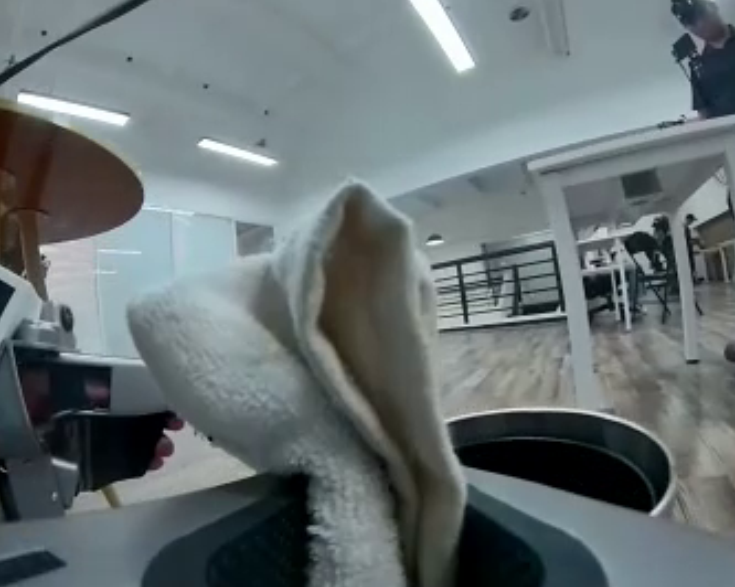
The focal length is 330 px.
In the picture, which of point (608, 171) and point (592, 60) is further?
point (592, 60)

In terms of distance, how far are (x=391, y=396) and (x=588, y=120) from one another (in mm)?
4841

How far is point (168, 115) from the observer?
13.268ft

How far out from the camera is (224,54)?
132.19 inches

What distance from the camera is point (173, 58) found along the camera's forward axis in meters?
3.199

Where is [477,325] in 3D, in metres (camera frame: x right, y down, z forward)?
(1.501, 0.435, 4.384)

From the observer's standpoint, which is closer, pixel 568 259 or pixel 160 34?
pixel 568 259

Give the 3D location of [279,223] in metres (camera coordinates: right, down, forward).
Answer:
(-1.730, -1.364, 6.361)

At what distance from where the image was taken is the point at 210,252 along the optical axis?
201.71 inches

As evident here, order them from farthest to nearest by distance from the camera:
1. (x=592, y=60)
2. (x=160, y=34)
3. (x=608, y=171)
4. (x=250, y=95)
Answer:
(x=250, y=95) → (x=592, y=60) → (x=160, y=34) → (x=608, y=171)

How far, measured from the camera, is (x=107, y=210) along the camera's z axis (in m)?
0.556

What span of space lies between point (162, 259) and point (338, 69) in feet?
11.819

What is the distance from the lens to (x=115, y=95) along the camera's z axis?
3353 millimetres

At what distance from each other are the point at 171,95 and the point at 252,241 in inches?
112.45

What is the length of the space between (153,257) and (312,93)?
128.77 inches

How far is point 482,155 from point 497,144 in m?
0.254

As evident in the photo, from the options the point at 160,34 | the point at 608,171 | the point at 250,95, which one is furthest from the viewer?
the point at 250,95

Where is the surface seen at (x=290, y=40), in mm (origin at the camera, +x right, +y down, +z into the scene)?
(-923, -2985, 3363)

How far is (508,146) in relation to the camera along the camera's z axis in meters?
3.999

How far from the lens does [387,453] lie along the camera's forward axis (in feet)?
0.271

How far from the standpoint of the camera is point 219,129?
4626 mm

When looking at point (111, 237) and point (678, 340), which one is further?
point (111, 237)

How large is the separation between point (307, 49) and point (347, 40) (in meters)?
0.497
